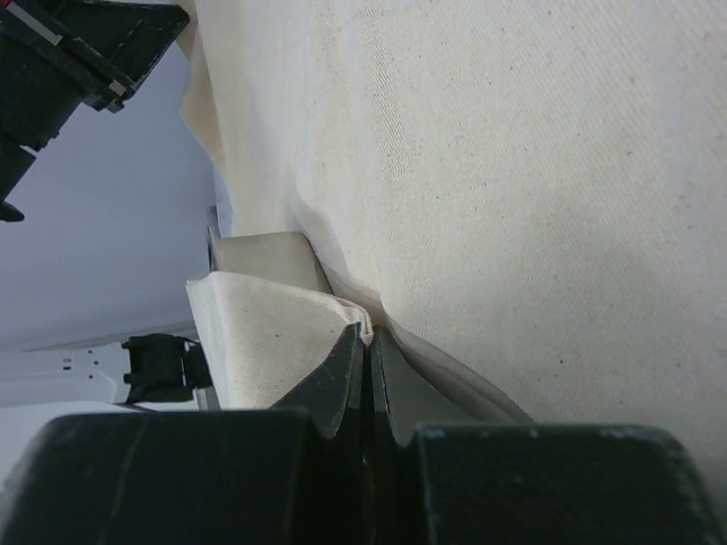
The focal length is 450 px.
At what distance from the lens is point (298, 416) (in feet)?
0.112

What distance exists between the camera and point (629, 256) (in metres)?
0.063

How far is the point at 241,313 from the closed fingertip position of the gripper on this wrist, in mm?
47

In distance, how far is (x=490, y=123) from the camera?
0.084 metres

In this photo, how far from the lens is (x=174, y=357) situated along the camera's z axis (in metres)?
0.590

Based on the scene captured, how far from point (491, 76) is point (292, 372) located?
10.5cm

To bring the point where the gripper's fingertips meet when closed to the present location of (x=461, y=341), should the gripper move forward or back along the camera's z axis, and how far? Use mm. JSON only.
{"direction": "back", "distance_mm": 47}

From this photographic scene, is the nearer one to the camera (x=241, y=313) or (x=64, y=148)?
(x=241, y=313)

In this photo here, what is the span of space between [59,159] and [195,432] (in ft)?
2.533

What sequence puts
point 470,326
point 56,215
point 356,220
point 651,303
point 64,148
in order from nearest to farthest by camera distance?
point 651,303, point 470,326, point 356,220, point 64,148, point 56,215

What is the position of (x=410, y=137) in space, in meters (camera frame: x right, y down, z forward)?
(0.009, -0.035, 0.110)

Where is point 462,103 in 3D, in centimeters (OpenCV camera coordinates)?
(1.8, -3.6, 9.0)

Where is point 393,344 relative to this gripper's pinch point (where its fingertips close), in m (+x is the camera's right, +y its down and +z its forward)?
(0.007, -0.001, -0.030)

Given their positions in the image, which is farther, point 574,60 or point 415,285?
point 415,285

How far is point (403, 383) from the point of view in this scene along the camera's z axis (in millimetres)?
92

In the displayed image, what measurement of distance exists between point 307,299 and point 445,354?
2.41 inches

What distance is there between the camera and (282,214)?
24.8 centimetres

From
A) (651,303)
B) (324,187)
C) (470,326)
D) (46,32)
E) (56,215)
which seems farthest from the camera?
(56,215)

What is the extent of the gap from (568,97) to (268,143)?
213 millimetres

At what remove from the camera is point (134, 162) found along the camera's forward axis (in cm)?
68.3

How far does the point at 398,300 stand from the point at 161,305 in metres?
0.921

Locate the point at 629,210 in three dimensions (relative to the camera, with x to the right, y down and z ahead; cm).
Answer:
(3.6, -1.0, 6.2)

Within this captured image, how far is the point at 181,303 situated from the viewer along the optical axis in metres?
0.945

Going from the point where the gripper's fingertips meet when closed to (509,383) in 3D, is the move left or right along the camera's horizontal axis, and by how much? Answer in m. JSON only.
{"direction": "right", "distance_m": 0.029}

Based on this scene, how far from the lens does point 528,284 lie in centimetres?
8.1

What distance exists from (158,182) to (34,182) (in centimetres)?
16.7
